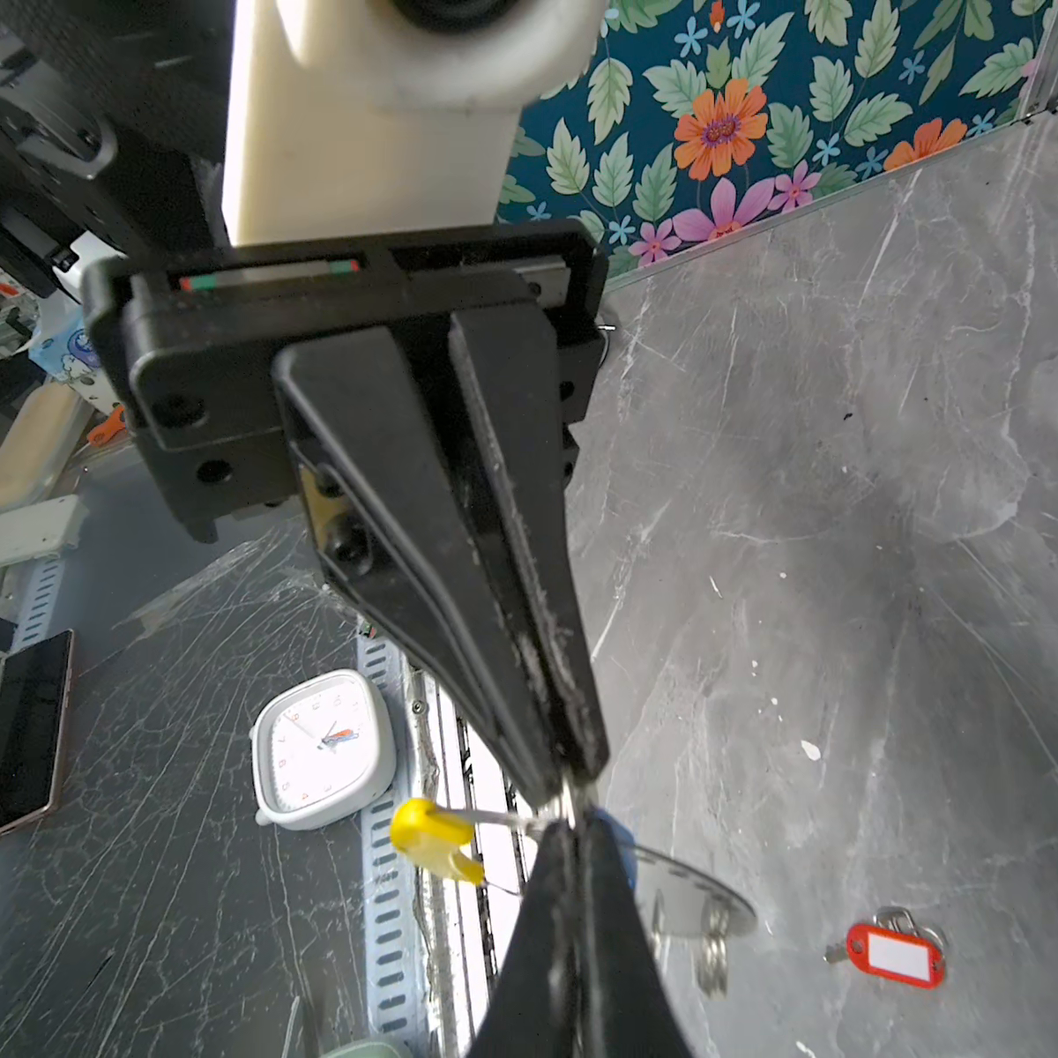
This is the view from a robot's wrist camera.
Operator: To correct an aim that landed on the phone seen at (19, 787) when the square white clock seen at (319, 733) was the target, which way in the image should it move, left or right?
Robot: right
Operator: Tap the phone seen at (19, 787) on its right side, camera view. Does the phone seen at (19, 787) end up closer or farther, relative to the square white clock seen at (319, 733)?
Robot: farther
